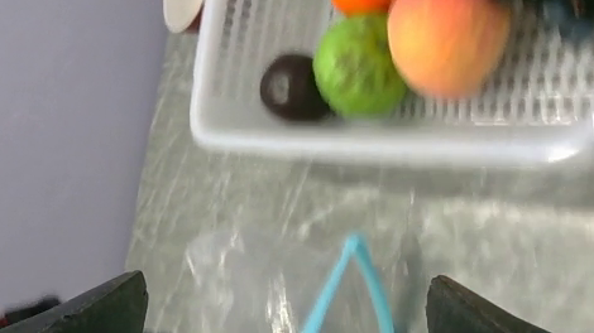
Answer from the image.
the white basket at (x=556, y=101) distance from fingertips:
9.6 inches
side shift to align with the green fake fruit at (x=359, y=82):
1.7 inches to the right
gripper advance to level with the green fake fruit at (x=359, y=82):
8.3 inches
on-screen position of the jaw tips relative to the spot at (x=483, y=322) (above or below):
above
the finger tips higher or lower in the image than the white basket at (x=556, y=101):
lower
